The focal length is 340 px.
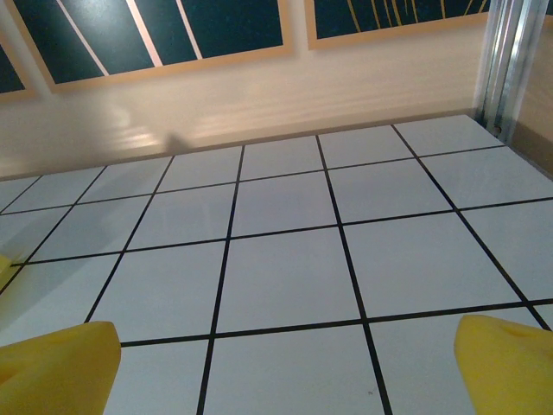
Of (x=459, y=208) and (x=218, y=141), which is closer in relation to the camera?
(x=459, y=208)

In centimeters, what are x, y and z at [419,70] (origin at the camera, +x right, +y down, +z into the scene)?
(18.7, -18.3, 44.1)

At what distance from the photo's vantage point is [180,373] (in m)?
0.207

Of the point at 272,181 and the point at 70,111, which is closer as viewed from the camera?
the point at 272,181

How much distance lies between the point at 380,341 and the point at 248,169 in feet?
0.856

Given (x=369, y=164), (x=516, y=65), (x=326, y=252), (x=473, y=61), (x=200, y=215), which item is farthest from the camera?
(x=473, y=61)

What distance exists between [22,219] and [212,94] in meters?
0.276

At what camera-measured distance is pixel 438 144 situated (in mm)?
390

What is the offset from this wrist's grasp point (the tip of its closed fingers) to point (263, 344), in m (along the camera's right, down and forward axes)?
(-0.010, 0.050, 0.123)

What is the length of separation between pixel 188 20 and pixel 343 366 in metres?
0.413

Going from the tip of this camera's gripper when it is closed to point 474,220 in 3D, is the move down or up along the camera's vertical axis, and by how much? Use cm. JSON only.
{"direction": "up", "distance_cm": 2.6}

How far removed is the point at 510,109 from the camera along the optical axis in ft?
1.416

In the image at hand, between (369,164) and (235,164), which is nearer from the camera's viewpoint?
(369,164)

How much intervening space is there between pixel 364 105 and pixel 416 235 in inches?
9.92

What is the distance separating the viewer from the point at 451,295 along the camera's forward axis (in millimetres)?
224

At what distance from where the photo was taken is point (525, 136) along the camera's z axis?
42.5cm

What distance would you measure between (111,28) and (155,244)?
0.288 metres

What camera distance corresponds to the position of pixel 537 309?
20.6 cm

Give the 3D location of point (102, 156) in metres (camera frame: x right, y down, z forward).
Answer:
(-0.259, -0.081, 0.505)

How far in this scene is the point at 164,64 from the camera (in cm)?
43.8

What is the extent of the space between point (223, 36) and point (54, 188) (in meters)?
0.296

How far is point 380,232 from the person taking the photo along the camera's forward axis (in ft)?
0.936

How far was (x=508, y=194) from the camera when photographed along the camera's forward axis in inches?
11.77

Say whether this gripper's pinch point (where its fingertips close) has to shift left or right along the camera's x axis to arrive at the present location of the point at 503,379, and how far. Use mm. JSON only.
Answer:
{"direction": "right", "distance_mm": 47}

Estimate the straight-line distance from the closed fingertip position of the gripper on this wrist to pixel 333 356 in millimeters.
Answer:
125

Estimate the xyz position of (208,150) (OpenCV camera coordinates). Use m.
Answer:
(-0.098, -0.087, 0.495)

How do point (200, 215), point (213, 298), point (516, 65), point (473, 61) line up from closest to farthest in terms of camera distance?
point (213, 298) < point (200, 215) < point (516, 65) < point (473, 61)
